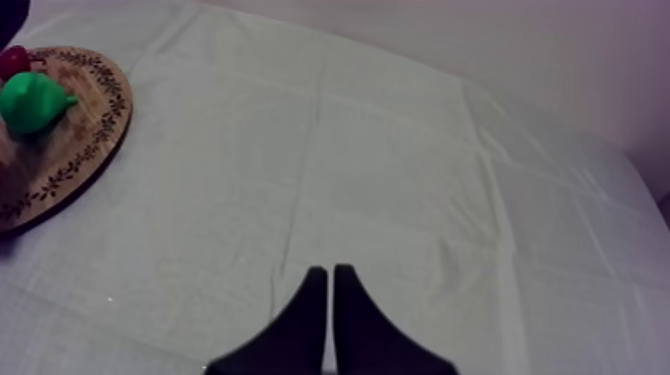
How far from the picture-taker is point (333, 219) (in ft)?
1.11

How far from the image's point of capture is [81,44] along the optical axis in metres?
0.42

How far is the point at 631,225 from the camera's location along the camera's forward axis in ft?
1.58

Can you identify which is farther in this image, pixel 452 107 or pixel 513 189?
pixel 452 107

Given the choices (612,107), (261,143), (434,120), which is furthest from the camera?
(612,107)

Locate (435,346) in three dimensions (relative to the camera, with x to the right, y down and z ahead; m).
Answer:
(0.068, 0.120, 0.274)

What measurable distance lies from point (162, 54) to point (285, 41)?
187 millimetres

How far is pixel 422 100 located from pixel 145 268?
0.41 m

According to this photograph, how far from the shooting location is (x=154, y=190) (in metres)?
0.31

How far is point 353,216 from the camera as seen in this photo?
347 millimetres

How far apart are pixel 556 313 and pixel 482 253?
0.325 ft

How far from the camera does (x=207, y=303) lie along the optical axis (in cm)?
25.5

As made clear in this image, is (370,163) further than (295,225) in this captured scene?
Yes

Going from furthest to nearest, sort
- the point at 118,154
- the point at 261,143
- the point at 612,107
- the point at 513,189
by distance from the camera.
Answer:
1. the point at 612,107
2. the point at 513,189
3. the point at 261,143
4. the point at 118,154

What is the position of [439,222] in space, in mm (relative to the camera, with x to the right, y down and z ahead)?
(90, 33, 369)

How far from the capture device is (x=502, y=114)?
57.3cm

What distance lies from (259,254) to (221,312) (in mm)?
58

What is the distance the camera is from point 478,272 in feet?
1.10

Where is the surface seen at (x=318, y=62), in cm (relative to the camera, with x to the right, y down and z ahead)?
(-3.9, -17.7, 52.2)

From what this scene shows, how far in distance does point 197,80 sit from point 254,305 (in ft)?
0.96

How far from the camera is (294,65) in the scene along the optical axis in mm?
503

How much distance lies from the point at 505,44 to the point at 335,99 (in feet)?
1.05
